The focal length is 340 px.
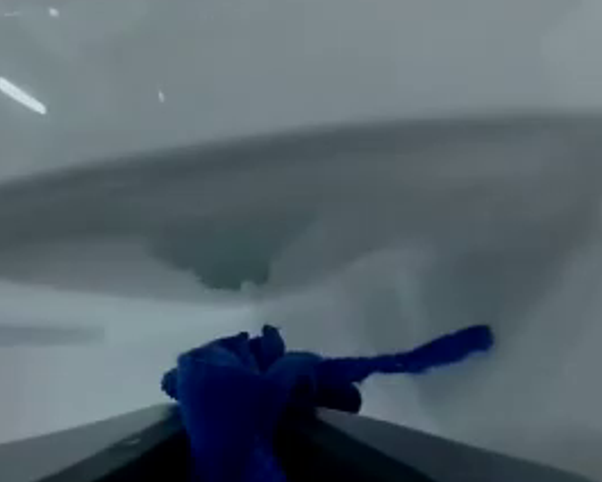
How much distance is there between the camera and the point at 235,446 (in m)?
0.083

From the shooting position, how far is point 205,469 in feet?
0.259

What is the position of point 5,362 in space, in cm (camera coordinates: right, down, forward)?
(-17.1, 7.4, 15.2)

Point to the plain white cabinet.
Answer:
(94, 248)

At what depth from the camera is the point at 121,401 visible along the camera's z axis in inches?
6.36

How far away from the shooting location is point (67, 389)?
157 millimetres

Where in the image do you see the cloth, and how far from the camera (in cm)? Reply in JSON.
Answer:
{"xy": [241, 453], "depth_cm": 8.3}

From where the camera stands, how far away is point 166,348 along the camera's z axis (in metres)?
0.174

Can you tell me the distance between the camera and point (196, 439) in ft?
0.263

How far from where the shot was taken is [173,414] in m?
0.085

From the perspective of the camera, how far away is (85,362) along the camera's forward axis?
0.163 m
